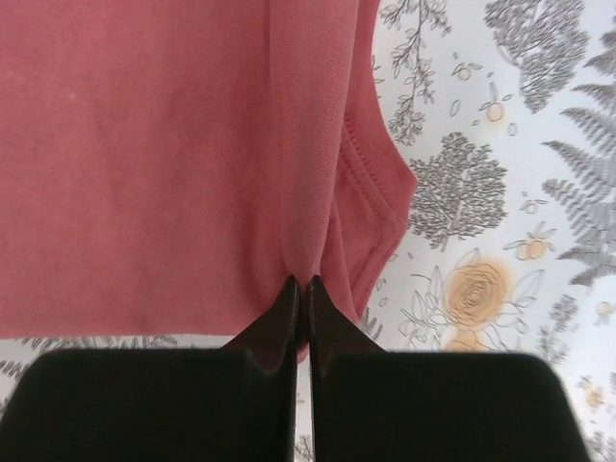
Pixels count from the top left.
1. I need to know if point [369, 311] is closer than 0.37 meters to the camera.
yes
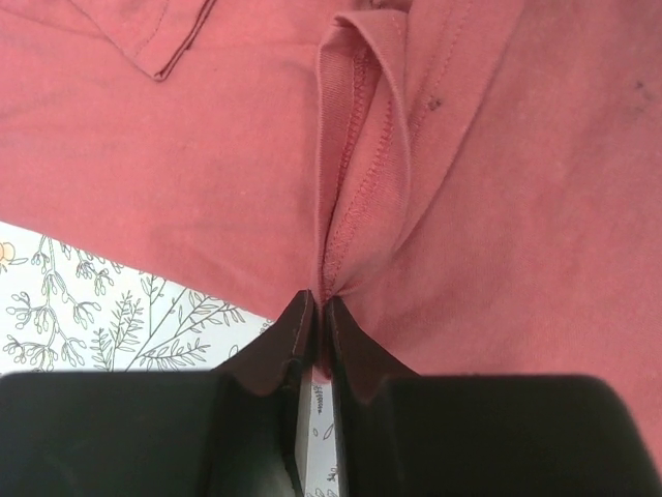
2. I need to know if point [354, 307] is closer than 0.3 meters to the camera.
yes
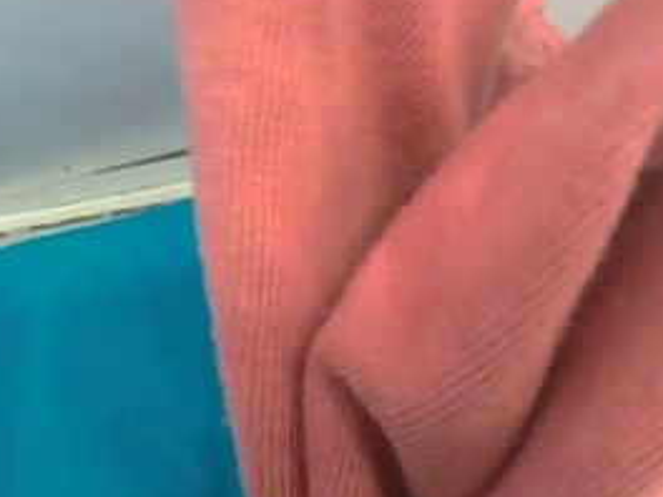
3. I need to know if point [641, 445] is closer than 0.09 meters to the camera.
yes
